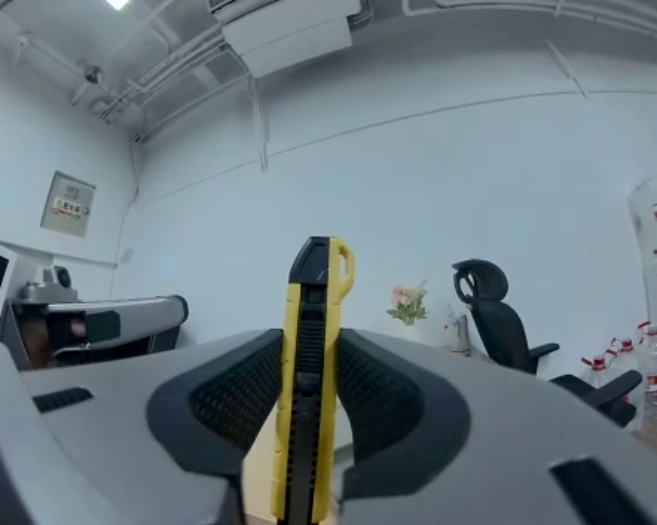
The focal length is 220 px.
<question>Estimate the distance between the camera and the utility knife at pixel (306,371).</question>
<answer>~0.11 m</answer>
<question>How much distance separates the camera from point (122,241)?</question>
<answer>~1.84 m</answer>
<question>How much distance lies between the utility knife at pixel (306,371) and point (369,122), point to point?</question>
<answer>~1.60 m</answer>
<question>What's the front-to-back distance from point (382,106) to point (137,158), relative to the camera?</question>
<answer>~0.64 m</answer>
